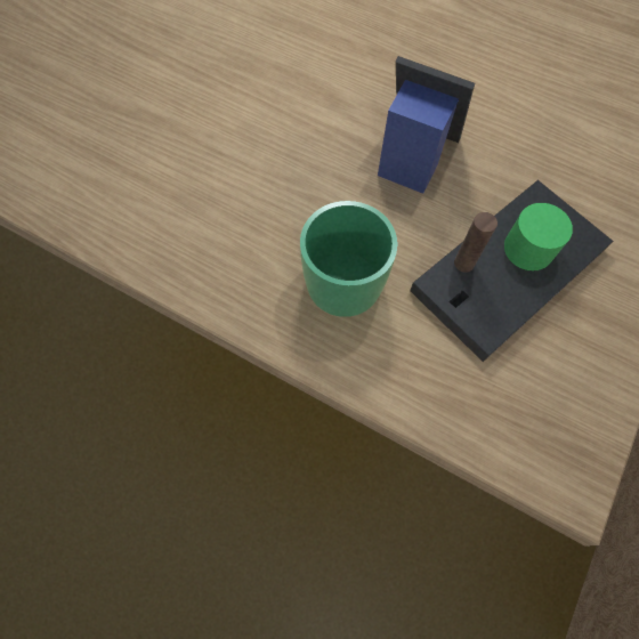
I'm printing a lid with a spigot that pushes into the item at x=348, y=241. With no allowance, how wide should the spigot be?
roughly 3 inches
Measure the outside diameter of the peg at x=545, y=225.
roughly 2 inches
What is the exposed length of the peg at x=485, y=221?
roughly 3 inches
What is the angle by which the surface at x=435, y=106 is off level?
roughly 0 deg
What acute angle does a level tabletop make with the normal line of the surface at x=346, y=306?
roughly 5 deg
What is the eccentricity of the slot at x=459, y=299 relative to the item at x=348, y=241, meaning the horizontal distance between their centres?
roughly 4 inches
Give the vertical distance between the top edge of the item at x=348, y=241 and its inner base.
roughly 3 inches
